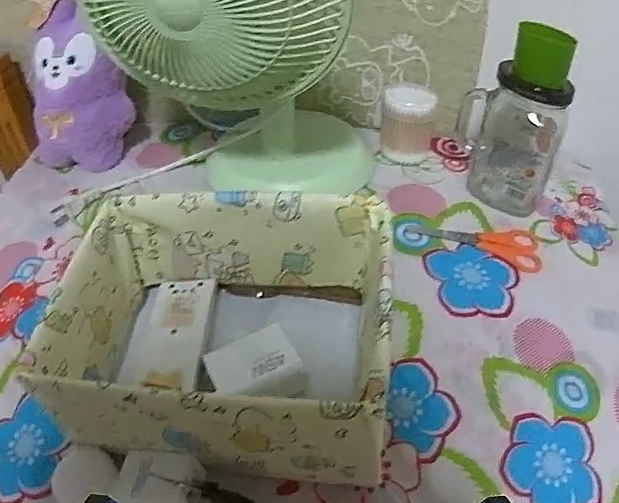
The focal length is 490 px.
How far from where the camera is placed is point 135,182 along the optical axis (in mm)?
517

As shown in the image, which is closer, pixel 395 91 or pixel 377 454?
pixel 377 454

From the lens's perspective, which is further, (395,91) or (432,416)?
(395,91)

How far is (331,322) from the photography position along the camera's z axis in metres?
0.36

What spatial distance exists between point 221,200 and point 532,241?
0.29 m

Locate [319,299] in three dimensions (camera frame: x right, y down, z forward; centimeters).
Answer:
(0.8, 3.6, 37.2)

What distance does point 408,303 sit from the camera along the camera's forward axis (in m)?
0.38

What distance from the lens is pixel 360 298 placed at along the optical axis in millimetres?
368

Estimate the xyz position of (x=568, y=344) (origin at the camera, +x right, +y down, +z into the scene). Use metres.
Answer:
(0.209, 0.065, 0.352)

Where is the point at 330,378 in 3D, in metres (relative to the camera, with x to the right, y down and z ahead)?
(0.014, 0.085, 0.324)

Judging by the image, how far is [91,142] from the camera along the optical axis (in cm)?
51.1

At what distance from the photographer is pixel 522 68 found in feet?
1.25

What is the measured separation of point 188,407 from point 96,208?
13.50 inches

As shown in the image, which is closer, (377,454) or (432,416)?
(377,454)

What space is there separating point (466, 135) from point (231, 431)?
46.9 cm

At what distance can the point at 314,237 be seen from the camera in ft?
1.09

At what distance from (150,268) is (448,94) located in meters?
0.39

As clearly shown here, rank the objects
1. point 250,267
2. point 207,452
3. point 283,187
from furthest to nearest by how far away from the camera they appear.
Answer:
point 283,187, point 250,267, point 207,452

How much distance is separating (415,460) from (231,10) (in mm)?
314

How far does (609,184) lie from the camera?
57.6 cm

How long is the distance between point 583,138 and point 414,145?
235mm

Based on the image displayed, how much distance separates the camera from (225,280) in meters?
0.37

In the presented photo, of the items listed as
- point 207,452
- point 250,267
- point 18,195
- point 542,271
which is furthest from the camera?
point 18,195
